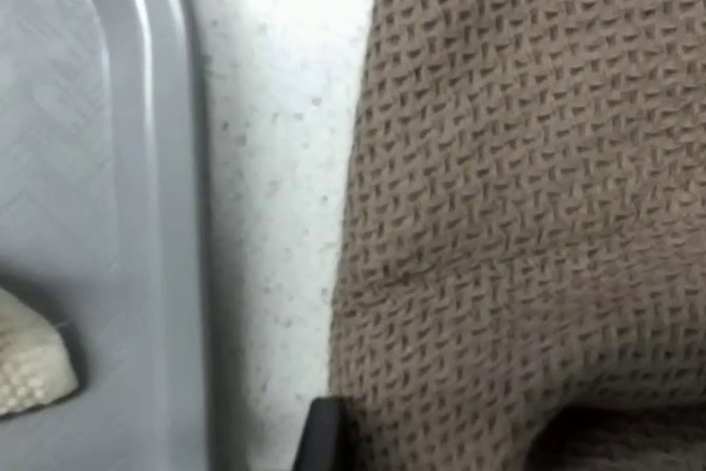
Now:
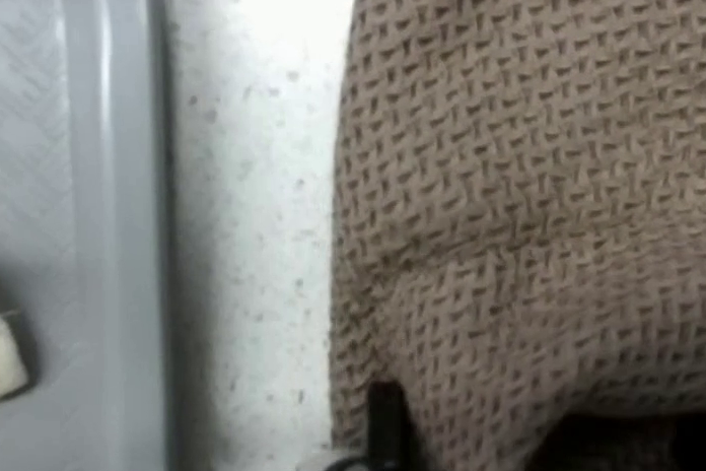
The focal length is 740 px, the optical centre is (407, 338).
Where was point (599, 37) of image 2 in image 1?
[593, 63]
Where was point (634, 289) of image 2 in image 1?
[627, 293]
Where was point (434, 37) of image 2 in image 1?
[443, 64]
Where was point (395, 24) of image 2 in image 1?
[407, 53]
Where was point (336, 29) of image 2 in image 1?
[353, 57]
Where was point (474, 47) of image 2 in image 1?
[479, 73]
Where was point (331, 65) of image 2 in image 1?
[349, 89]
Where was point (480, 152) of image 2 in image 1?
[482, 175]
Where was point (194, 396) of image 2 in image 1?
[228, 397]
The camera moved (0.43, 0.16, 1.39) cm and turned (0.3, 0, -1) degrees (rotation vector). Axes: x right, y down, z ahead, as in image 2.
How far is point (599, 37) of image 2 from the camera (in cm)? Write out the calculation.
Same point in image 1: (593, 63)
Lens distortion: small
With the camera's turn undone = (593, 63) rotated by (-0.3, 0, 1) degrees = (597, 71)
Parallax in y = 71 - 37 = 34 px
Pixels from centre = 71 - 338 = -267 px
Depth = (focal length · move down - pixels from centre · move ahead) / parallax = (740 · 0.16 - (-267) · 1.39) / 34 = (118.4 - (-371.13)) / 34 = 489.53 / 34 = 14.4 cm
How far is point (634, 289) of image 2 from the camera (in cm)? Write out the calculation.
Same point in image 1: (627, 293)
Lens distortion: small
With the camera's turn undone = (627, 293) rotated by (-0.3, 0, 1) degrees = (628, 301)
Parallax in y = 301 - 289 = 12 px
Pixels from centre = 301 - 338 = -37 px
Depth = (focal length · move down - pixels from centre · move ahead) / parallax = (740 · 0.16 - (-37) · 1.39) / 12 = (118.4 - (-51.43)) / 12 = 169.83 / 12 = 14.2 cm
